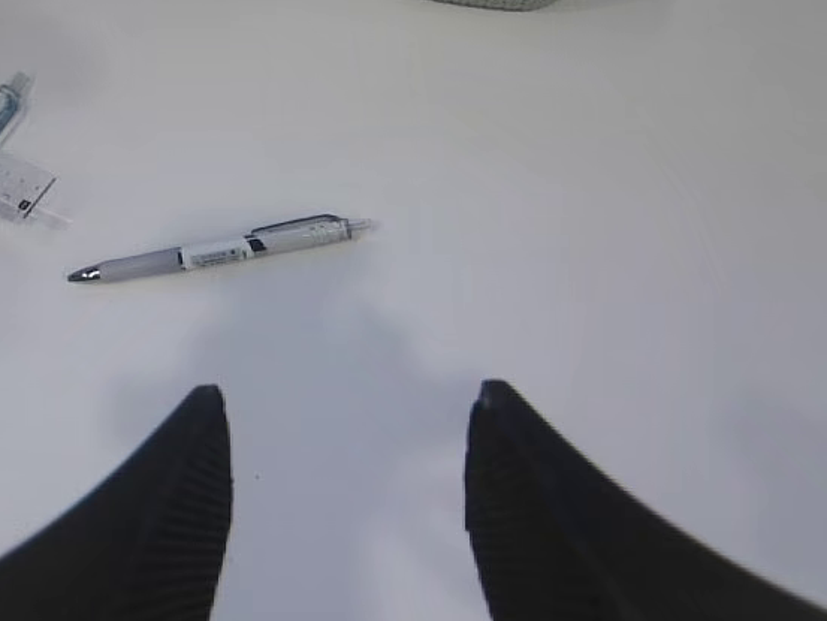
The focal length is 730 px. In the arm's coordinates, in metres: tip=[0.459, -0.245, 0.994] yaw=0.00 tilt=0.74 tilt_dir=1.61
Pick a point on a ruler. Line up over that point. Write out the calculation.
Ruler: pixel (5, 184)
Going straight down, the gripper lands at: (351, 456)
Offset right in the picture ≈ -0.178 m
Offset up in the picture ≈ 0.139 m
Picture right, in the arm's axes = (cos(yaw), sin(yaw)) = (cos(0.00), sin(0.00)) = (1.000, 0.000)
Picture up, in the arm's axes = (-sin(yaw), cos(yaw)) = (0.000, 1.000)
Move = offset right × picture right + offset up × picture up = -0.178 × (1.000, 0.000) + 0.139 × (0.000, 1.000) = (-0.178, 0.139) m
Target = tip + move = (0.459, -0.245) + (-0.178, 0.139) = (0.281, -0.106) m
Length of the move = √((-0.178)² + 0.139²) = 0.226 m
Lined up before moving (within 0.02 m)? 0.226 ≥ 0.02, so no
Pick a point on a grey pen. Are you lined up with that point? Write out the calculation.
Grey pen: pixel (323, 229)
Going straight down, the gripper lands at: (351, 456)
Offset right in the picture ≈ -0.013 m
Offset up in the picture ≈ 0.108 m
Picture right, in the arm's axes = (cos(yaw), sin(yaw)) = (cos(0.00), sin(0.00)) = (1.000, 0.000)
Picture up, in the arm's axes = (-sin(yaw), cos(yaw)) = (0.000, 1.000)
Move = offset right × picture right + offset up × picture up = -0.013 × (1.000, 0.000) + 0.108 × (0.000, 1.000) = (-0.013, 0.108) m
Target = tip + move = (0.459, -0.245) + (-0.013, 0.108) = (0.446, -0.137) m
Length of the move = √((-0.013)² + 0.108²) = 0.109 m
Lined up (within 0.02 m)? 0.109 ≥ 0.02, so no
